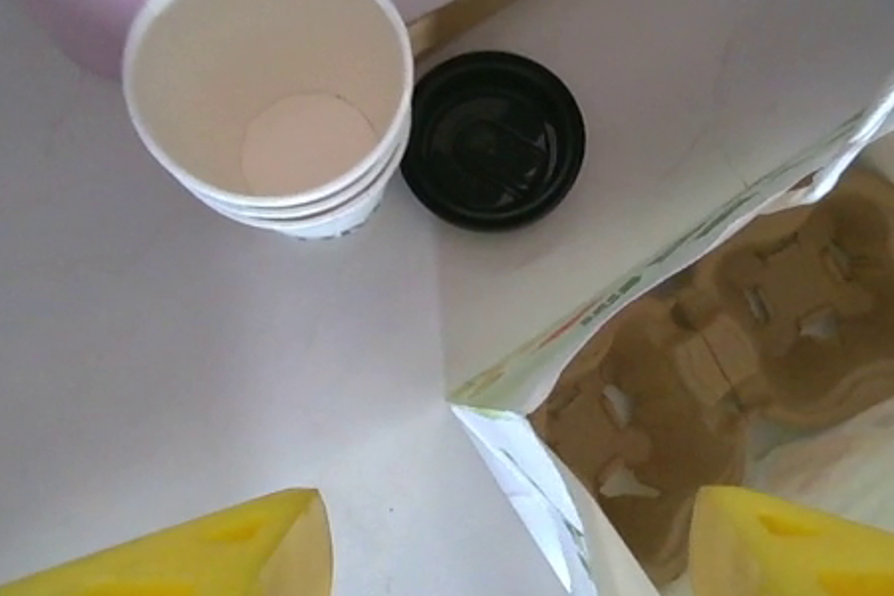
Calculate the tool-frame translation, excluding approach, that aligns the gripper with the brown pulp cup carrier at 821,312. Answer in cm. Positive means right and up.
(15.7, -12.9)
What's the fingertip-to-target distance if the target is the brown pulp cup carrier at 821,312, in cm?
33.3
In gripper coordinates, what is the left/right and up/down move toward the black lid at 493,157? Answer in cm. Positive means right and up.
(-0.6, -6.0)
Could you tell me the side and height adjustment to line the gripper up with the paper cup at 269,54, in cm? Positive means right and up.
(-9.5, 0.3)
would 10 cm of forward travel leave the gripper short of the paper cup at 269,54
yes
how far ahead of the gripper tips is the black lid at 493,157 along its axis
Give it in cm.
29.5
